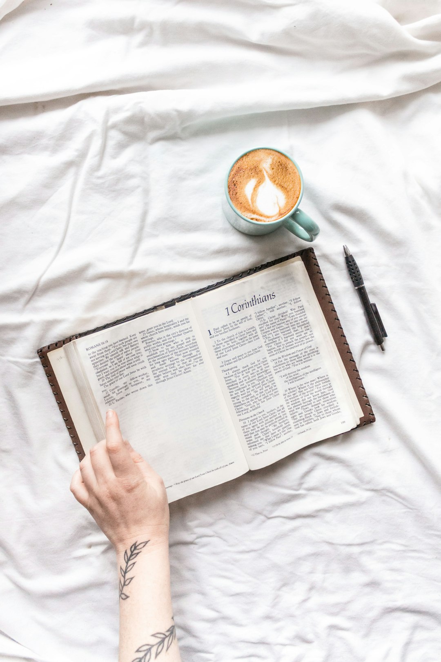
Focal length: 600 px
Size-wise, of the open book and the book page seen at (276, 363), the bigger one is the open book.
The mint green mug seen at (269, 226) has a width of 0.094 metres.
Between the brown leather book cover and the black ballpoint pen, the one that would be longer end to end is the brown leather book cover.
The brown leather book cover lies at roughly 0.747 metres from the camera.
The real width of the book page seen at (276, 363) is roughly 0.147 metres.
